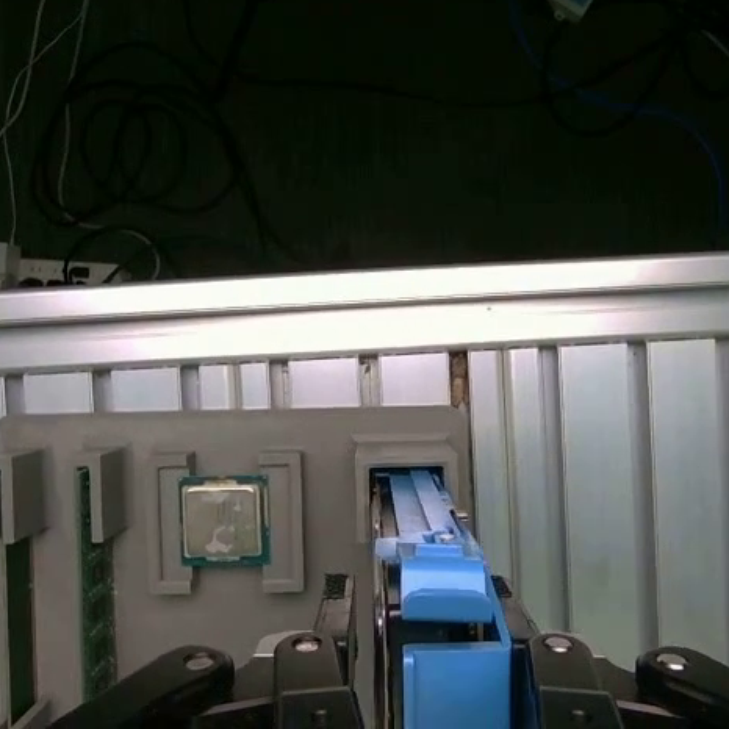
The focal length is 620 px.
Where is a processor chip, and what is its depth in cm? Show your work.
Pixel: (224, 529)
Edges: (223, 478), (225, 564)
Apparent size = √((225 - 223)² + (564 - 478)²) = 86 px
Actual size ≈ 3.6 cm
Distance = focal length · actual size / apparent size = 620 · 3.6 / 86 = 26.0 cm
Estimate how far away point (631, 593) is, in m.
0.278
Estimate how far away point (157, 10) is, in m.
1.095
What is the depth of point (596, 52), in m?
1.100
